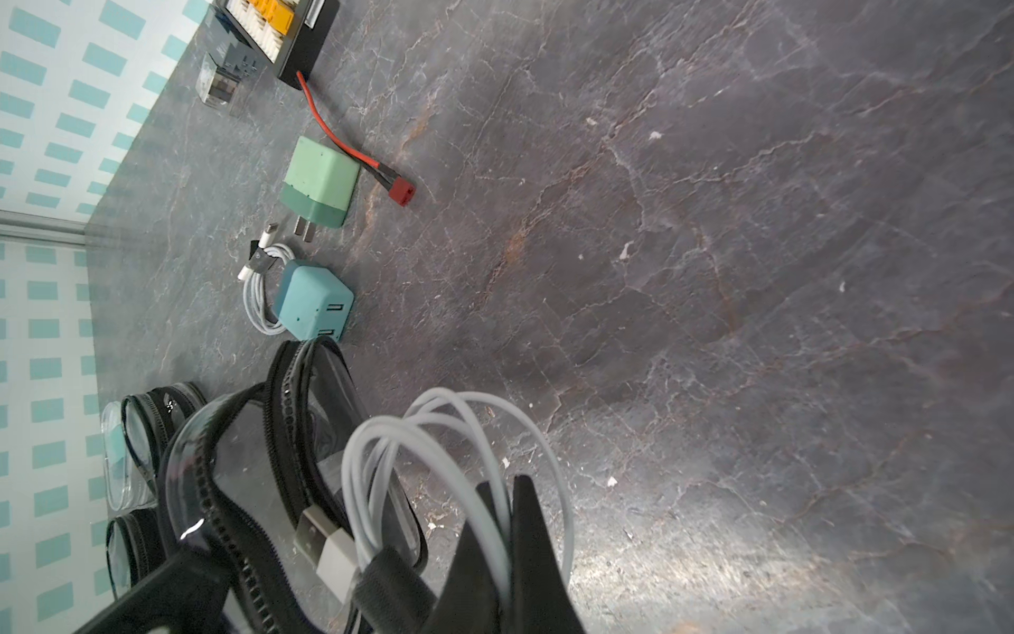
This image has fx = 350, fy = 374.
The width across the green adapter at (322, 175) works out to 1.8 in.
